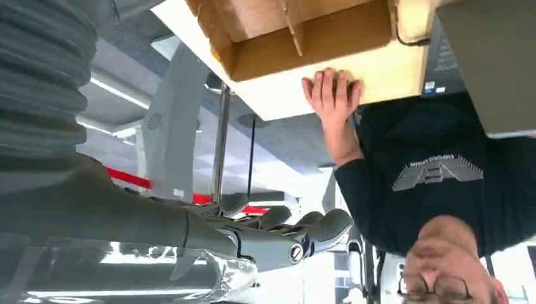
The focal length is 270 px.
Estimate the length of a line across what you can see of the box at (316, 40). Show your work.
True span ≈ 20.2 cm
Endpoints: (210, 40), (390, 40)
Span in the image = 390 - 210 = 180 px
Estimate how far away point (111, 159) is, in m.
3.704
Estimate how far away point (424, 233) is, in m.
0.686
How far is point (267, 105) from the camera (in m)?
0.696
